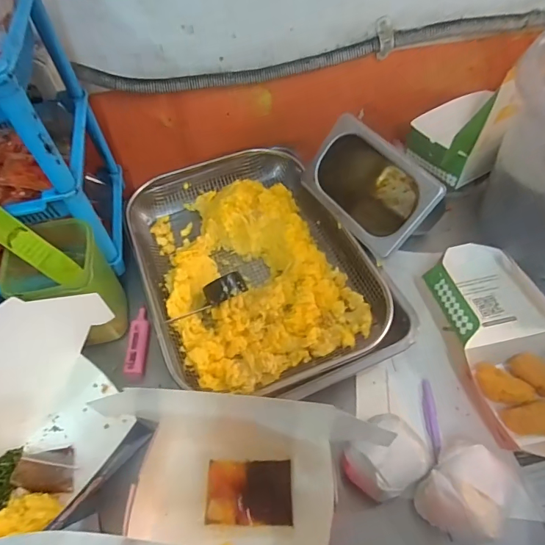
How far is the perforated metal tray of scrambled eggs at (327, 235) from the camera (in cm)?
59.3
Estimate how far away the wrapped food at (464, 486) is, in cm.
40.5
